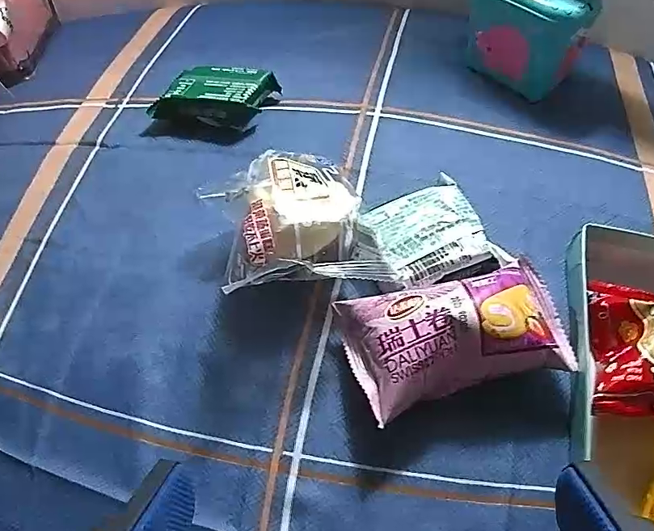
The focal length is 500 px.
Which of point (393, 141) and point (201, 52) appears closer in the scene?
point (393, 141)

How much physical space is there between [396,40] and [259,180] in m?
0.22

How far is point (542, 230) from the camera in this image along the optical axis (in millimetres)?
275

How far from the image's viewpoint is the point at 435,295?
0.22 meters

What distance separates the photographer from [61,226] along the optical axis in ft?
0.99

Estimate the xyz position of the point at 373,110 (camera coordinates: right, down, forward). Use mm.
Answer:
(30, -108, 333)

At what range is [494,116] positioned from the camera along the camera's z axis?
1.078 ft

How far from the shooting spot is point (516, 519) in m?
0.20

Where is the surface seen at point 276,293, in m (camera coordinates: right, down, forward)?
(-0.027, 0.015, 0.265)

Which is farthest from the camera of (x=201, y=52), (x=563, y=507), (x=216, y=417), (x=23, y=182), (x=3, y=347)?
(x=201, y=52)

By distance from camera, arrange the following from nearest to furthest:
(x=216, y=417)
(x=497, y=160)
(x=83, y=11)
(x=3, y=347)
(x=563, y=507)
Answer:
(x=563, y=507) → (x=216, y=417) → (x=3, y=347) → (x=497, y=160) → (x=83, y=11)

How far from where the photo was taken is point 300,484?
21.2cm

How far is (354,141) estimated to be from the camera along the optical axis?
317 millimetres

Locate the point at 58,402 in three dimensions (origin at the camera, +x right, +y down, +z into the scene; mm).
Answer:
(-150, 70, 239)

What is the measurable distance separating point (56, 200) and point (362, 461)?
0.27 m

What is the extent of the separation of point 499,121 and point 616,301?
161 mm

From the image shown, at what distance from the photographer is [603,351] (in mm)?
223

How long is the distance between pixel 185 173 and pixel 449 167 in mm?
170

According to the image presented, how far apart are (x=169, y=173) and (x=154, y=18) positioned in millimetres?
235

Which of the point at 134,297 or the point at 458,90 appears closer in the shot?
the point at 134,297

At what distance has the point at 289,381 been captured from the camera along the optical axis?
9.42 inches

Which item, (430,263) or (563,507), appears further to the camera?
(430,263)
